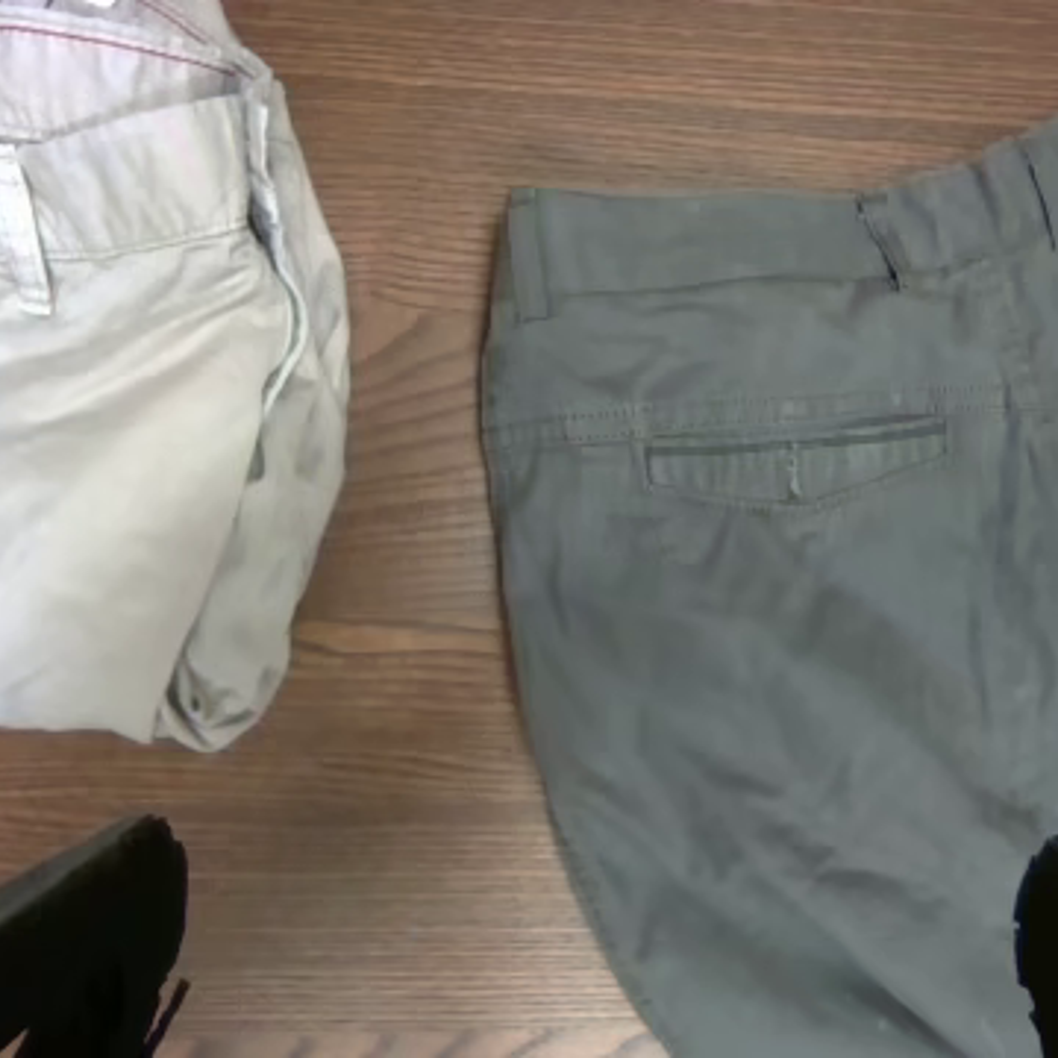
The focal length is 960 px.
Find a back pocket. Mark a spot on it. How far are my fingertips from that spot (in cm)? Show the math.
Where the fingertips would meet: pixel (601, 869), depth ≈ 9.5 cm
Back pocket: pixel (792, 468), depth ≈ 39.4 cm
Ahead = object depth - fingertip depth = 39.4 - 9.5 = 29.9 cm
Right of the fingertips ≈ 7.5 cm
Down from the fingertips ≈ -6.0 cm
Total distance = sqrt(ahead^2 + right^2 + down^2) = sqrt(29.9^2 + 7.5^2 + (-6.0)^2) = 31.4 cm
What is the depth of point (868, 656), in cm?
39.7
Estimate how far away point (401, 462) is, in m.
0.374
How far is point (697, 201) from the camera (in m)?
0.390
